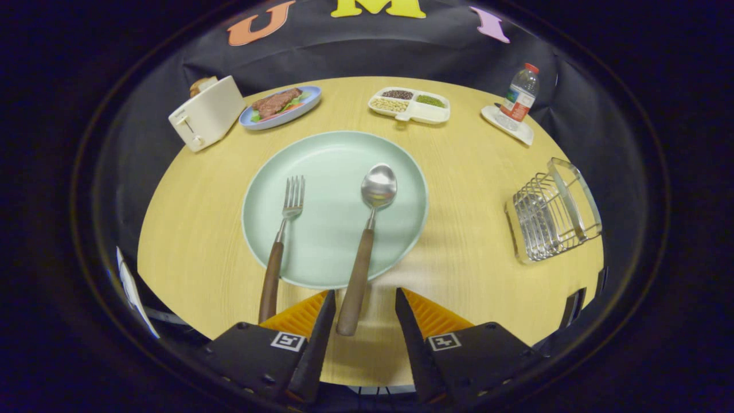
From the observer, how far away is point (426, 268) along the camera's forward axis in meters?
0.170

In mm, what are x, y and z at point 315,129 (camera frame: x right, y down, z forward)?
(-103, -169, 291)

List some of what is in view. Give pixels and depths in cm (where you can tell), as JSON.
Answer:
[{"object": "fork", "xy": [273, 268], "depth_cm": 13.1}, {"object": "white toaster", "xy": [206, 112]}, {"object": "water bottle", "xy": [519, 94]}, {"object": "wire cutlery holder", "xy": [550, 212]}, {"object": "spoon", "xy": [367, 241], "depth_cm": 16.0}, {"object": "pale green plate", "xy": [338, 155], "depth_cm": 24.2}]

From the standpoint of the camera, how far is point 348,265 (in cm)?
16.7

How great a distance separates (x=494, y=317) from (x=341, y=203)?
0.234 m

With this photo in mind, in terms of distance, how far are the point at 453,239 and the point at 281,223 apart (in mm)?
192

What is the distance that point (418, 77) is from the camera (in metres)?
0.550

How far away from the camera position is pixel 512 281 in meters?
0.152

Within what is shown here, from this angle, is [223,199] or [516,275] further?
[223,199]

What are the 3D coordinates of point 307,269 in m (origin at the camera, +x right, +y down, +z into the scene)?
(-0.063, 0.065, 0.162)

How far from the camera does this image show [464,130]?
0.954 ft

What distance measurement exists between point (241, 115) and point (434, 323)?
1.750 feet

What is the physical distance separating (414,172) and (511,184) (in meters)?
0.166

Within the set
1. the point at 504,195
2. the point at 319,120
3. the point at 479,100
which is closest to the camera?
the point at 504,195

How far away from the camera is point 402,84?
427 millimetres

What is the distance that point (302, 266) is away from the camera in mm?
164

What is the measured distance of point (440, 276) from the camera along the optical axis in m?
0.164

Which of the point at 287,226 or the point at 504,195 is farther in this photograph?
the point at 504,195
